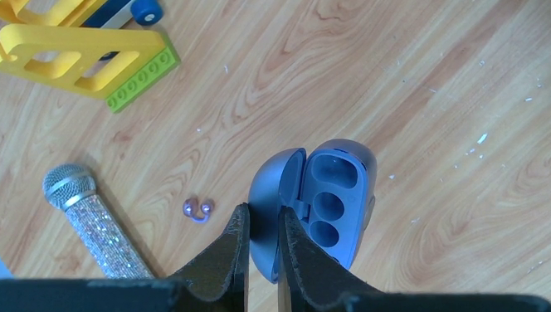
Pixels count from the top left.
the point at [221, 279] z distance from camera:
3.0 inches
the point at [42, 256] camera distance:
17.9 inches
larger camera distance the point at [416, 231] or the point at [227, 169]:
the point at [227, 169]
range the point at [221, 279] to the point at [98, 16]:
12.9 inches
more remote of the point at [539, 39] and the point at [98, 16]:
the point at [98, 16]
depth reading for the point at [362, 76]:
11.5 inches
